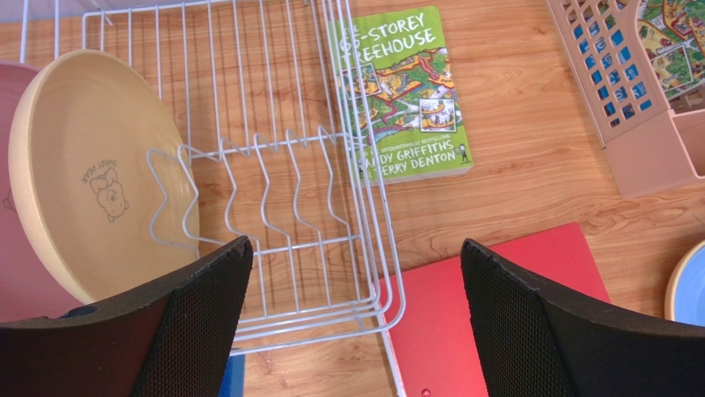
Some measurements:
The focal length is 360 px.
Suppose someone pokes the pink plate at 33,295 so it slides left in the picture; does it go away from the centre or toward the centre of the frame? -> Away from the centre
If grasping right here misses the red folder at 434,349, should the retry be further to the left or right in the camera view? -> Right
